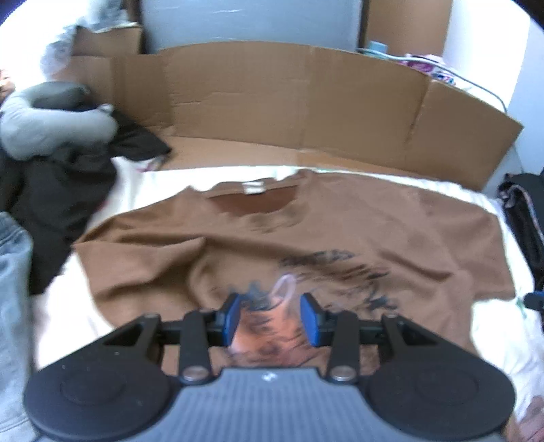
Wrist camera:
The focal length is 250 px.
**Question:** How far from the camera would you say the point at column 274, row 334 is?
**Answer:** Approximately 23 centimeters

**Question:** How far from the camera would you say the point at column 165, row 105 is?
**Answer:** Approximately 47 centimeters

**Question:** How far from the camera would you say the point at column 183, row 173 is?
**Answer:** Approximately 39 centimeters

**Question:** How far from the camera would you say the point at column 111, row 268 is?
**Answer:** Approximately 25 centimeters

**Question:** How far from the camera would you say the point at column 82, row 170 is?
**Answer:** Approximately 28 centimeters

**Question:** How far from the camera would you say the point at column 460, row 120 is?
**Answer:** Approximately 33 centimeters

